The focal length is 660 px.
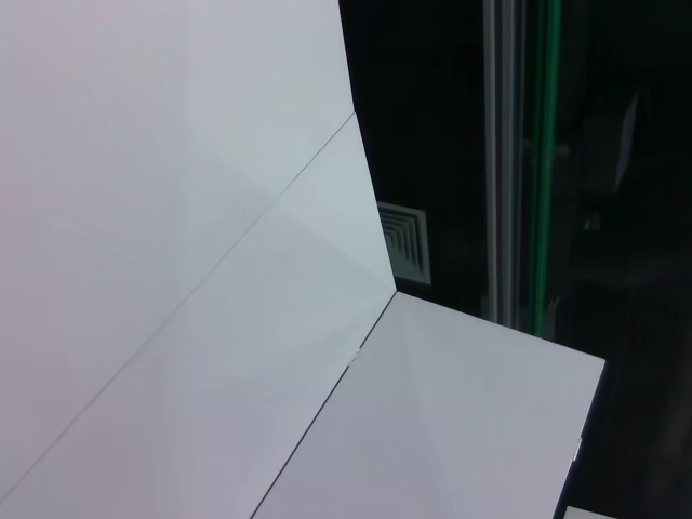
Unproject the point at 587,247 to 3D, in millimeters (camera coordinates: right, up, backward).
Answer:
(1038, 69, -2769)

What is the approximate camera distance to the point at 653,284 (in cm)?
276.1

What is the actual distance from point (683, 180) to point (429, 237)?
3.541 ft

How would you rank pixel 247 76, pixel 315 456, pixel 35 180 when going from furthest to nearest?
pixel 315 456 > pixel 247 76 > pixel 35 180

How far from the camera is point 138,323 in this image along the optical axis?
2.255ft

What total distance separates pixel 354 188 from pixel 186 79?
41.7cm

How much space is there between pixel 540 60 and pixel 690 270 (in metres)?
1.069

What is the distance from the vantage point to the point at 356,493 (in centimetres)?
98.2

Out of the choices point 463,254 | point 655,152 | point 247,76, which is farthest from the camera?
point 463,254

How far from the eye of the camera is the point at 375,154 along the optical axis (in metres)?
2.890

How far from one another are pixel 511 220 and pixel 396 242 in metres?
0.708

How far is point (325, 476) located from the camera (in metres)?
1.002

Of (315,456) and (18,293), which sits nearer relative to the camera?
(18,293)

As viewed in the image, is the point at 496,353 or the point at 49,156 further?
the point at 496,353

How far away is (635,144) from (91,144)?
7.235ft

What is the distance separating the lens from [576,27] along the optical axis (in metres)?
2.189

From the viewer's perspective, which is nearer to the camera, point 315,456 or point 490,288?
point 315,456

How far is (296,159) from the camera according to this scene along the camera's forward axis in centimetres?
88.1

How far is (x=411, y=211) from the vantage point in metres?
3.010

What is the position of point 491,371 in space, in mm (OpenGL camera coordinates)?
(258, -183, -1120)

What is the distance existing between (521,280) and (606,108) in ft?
2.667

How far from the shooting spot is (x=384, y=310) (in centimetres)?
122.9

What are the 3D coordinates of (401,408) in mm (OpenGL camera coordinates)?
(102, -237, -1078)
